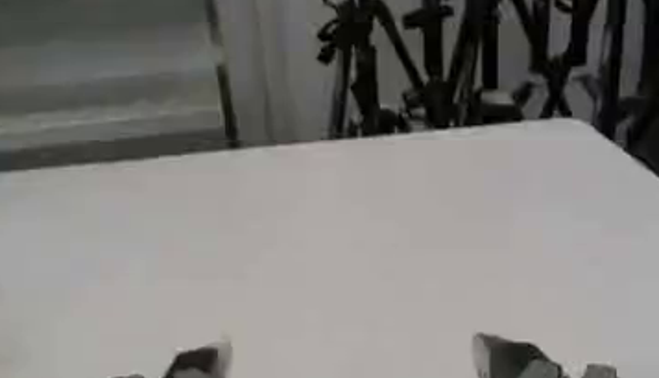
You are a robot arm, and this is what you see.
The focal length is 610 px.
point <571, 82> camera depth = 147 cm
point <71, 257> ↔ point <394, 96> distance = 115 cm
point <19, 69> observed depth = 151 cm
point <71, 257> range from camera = 50 cm
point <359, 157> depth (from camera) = 65 cm
